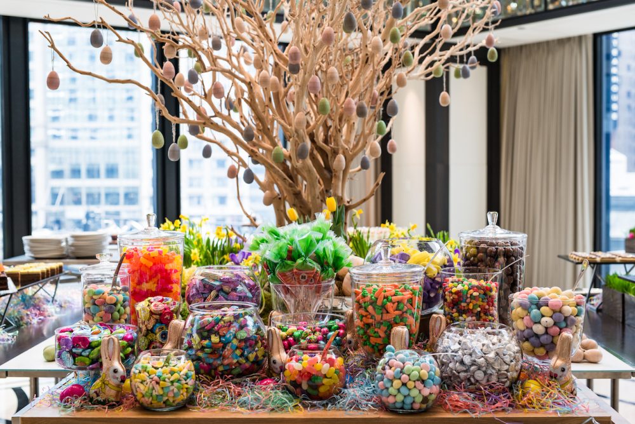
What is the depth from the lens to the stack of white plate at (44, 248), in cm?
390.4
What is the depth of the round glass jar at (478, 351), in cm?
121.8
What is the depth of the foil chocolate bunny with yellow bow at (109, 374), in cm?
122.3
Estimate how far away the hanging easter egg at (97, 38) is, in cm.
155.0
